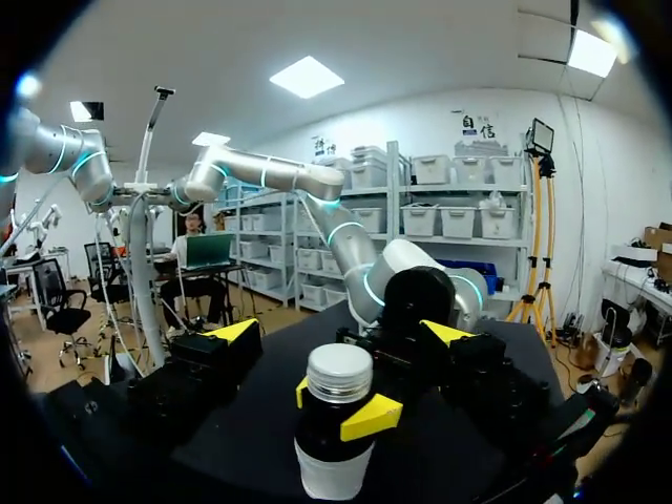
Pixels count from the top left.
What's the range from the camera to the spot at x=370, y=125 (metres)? ~2.400 m.
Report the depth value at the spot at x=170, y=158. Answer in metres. ~3.628 m.
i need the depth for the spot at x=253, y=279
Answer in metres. ~2.961 m.
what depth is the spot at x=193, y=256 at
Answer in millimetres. ~1246 mm.
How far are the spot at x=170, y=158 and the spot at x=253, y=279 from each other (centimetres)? ~369.4 cm.
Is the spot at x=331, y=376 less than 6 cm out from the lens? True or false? False.
